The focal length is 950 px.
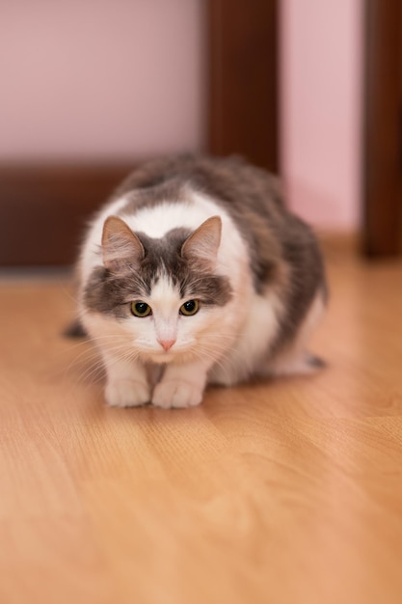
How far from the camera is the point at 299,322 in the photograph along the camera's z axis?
2.15 metres

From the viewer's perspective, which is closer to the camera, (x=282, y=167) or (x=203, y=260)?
(x=203, y=260)

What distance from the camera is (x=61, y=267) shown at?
3.92 m

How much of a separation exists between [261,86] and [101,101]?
26.7 inches

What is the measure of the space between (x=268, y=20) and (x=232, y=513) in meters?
3.07

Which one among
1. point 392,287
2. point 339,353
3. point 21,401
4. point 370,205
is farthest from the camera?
point 370,205

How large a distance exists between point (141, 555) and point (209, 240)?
0.76 m

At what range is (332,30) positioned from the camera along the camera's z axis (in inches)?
172

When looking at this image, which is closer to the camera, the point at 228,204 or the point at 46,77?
the point at 228,204

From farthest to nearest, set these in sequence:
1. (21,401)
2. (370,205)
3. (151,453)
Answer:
1. (370,205)
2. (21,401)
3. (151,453)

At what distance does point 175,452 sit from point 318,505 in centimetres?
34

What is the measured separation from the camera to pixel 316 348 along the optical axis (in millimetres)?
2506

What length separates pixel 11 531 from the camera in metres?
1.21

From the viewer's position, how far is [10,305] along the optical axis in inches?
128

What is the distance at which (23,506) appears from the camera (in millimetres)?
1300

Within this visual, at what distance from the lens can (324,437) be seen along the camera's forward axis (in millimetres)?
1626

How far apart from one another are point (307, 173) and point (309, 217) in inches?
8.5

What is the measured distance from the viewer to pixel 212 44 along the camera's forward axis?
3.93m

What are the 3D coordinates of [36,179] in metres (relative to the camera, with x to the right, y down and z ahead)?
(-0.66, -0.49, 3.79)

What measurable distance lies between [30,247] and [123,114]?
68 cm

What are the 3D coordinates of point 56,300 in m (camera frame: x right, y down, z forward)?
(-0.52, -0.01, 3.40)

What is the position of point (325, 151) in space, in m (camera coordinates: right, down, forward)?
(0.59, -0.72, 4.50)

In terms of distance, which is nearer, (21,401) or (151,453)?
(151,453)
